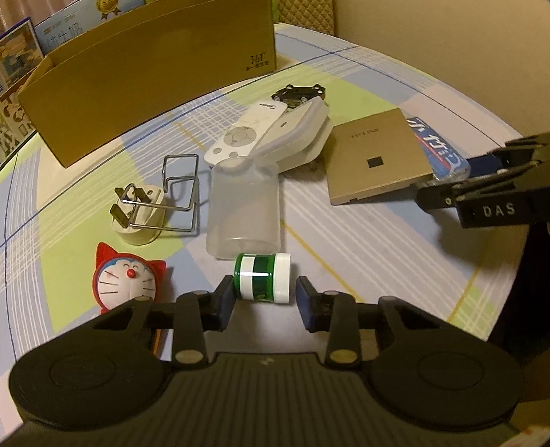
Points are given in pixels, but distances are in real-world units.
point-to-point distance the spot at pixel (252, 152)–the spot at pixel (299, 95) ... 4 inches
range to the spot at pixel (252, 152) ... 9 inches
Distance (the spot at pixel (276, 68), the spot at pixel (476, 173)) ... 12 inches
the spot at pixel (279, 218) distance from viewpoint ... 7 inches
